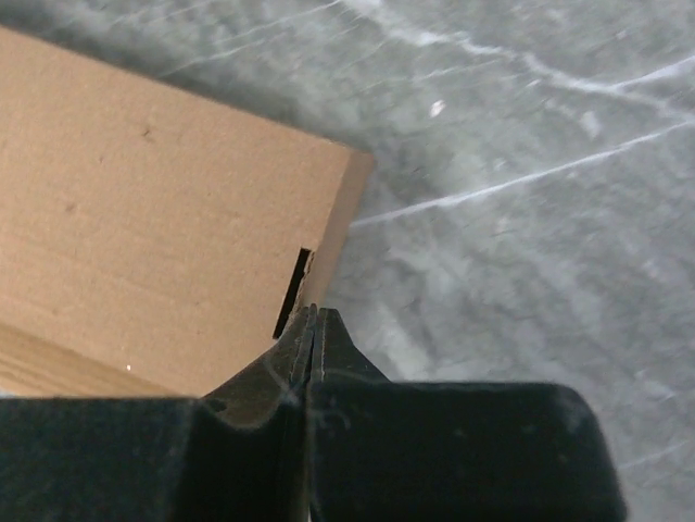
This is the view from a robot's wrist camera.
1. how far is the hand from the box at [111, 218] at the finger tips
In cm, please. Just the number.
7.4
